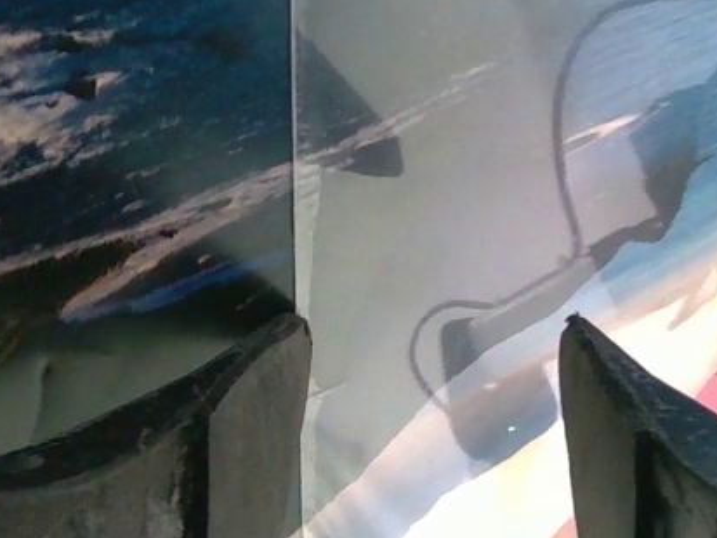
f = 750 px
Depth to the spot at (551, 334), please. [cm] 21.5 cm.
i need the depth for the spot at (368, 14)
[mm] 115 mm.
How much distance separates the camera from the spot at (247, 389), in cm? 10.8 cm.
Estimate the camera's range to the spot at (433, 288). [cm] 16.9 cm.
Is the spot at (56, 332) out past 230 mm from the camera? No.
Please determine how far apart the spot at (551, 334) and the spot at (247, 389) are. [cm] 12.8 cm.
